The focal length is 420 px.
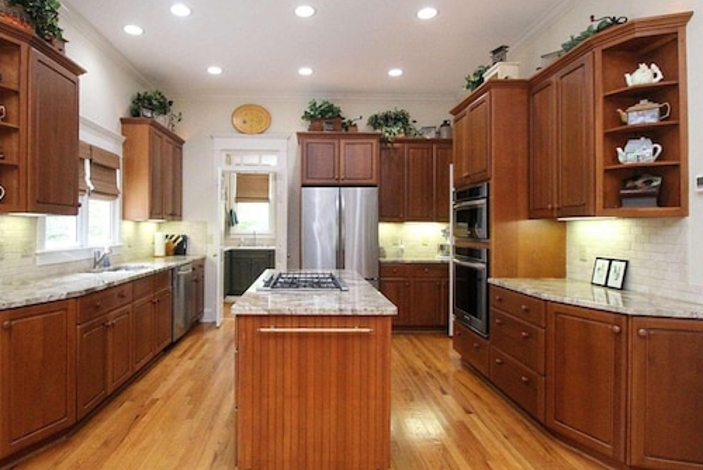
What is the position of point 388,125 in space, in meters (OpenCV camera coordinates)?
(0.47, -1.44, 5.58)

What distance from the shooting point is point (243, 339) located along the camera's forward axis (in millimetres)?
1998

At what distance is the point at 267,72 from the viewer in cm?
480

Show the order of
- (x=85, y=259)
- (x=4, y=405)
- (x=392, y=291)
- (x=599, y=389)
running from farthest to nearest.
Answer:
(x=392, y=291), (x=85, y=259), (x=599, y=389), (x=4, y=405)

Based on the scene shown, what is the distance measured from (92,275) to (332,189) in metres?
2.78

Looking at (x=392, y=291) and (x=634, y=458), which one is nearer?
(x=634, y=458)

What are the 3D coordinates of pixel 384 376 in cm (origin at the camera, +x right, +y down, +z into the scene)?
(16, 70, 208)

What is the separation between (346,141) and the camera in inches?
205

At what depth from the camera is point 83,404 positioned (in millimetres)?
2574

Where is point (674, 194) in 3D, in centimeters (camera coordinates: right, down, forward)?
(185, -23, 259)

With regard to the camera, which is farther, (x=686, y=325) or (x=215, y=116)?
(x=215, y=116)

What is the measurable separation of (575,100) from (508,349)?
5.87ft

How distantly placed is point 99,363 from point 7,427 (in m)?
0.74

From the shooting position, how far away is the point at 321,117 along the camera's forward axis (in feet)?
17.2

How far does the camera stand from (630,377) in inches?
90.9

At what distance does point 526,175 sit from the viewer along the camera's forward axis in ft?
11.6

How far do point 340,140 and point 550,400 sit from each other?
359cm

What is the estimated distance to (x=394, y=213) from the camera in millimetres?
5569

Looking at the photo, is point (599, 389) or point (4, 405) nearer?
point (4, 405)

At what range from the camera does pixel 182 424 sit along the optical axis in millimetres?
2715

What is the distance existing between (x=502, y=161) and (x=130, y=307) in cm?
327

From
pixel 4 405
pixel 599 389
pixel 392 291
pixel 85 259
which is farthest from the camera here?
pixel 392 291

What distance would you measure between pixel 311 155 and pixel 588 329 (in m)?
3.57
